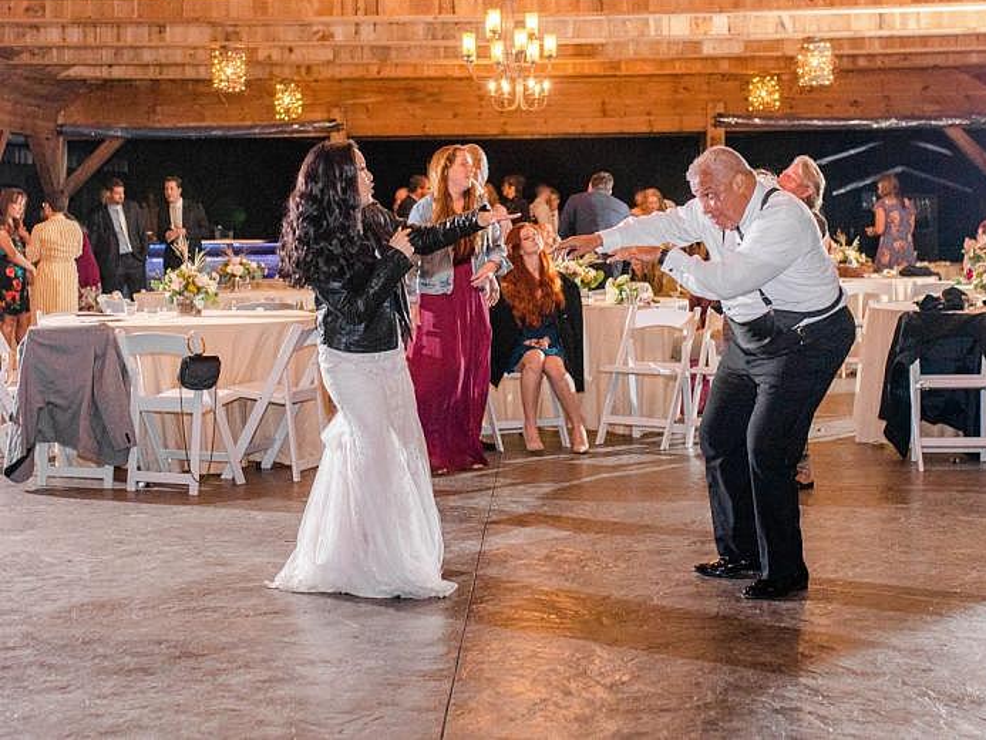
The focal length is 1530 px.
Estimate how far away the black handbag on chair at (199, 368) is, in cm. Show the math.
Opposite edges: (178, 370), (221, 370)
Real size ≈ 19.1 cm
Apparent size = 221 - 178 = 43 px
Depth = focal length · real size / apparent size = 1530 · 19.1 / 43 = 679.6 cm
